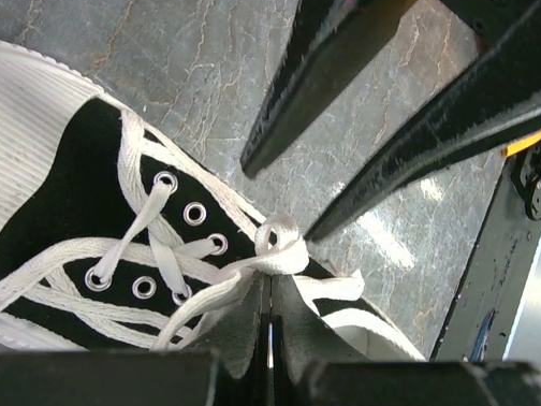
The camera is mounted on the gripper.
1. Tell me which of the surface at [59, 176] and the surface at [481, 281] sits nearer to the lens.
surface at [59, 176]
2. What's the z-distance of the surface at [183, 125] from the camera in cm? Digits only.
20.9
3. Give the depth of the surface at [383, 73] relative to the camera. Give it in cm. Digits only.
30.4
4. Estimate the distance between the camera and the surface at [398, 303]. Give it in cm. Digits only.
31.8
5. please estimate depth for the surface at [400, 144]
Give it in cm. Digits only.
9.4
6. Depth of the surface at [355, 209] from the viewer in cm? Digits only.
10.7
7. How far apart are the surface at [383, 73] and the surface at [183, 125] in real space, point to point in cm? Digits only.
16.5
